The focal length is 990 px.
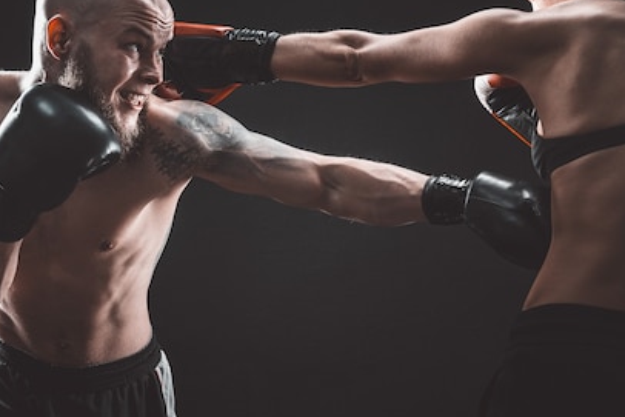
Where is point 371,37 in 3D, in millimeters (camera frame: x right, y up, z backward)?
(113, 325, -1869)

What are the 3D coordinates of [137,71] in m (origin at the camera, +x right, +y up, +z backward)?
(-0.39, 0.31, -2.21)

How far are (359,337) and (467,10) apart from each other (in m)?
1.29

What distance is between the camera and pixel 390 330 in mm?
3692

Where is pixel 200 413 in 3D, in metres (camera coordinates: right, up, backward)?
(-0.42, -0.77, -3.74)

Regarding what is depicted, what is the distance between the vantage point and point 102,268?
224cm

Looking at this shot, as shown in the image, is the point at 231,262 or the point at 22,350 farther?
the point at 231,262

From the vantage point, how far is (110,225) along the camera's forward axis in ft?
7.34

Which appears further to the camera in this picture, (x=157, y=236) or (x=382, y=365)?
(x=382, y=365)

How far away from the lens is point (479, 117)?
12.1 feet

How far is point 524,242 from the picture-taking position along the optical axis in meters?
1.82

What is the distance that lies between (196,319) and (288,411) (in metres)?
0.49

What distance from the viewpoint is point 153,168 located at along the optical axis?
2292mm

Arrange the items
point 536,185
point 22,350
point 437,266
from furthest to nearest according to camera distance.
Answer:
point 437,266 → point 22,350 → point 536,185

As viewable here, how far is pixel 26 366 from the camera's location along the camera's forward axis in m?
2.20

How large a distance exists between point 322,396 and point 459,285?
25.8 inches

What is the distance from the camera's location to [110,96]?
2.21 m

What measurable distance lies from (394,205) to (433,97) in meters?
1.57

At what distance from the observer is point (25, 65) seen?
376 centimetres

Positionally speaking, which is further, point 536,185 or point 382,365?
point 382,365

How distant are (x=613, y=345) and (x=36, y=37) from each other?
1.46 meters

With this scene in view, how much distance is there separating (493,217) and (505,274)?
1808 millimetres

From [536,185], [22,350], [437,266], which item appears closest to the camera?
[536,185]
